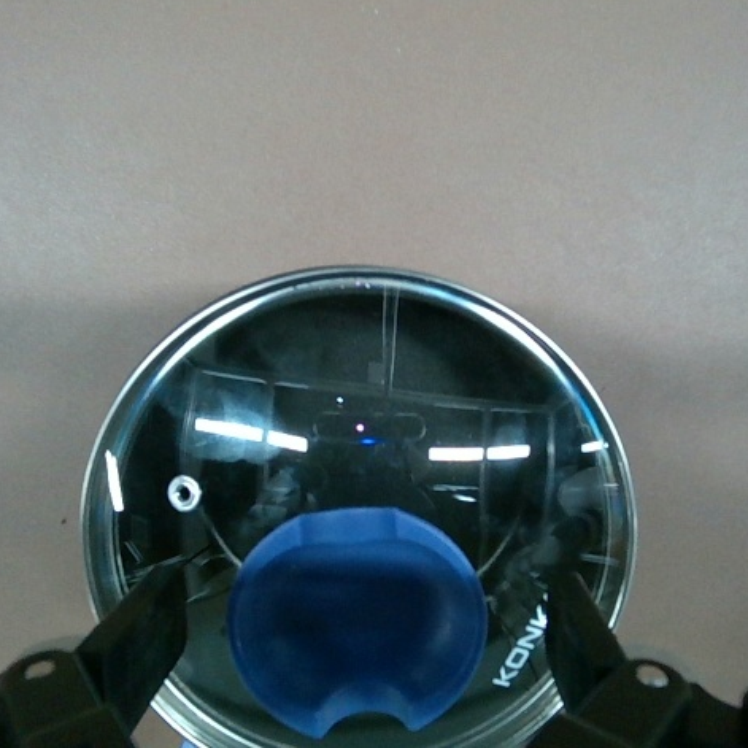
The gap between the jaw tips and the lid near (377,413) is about 5.7 cm.
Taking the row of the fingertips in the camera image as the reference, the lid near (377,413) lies above it.
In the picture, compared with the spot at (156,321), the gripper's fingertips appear lower.
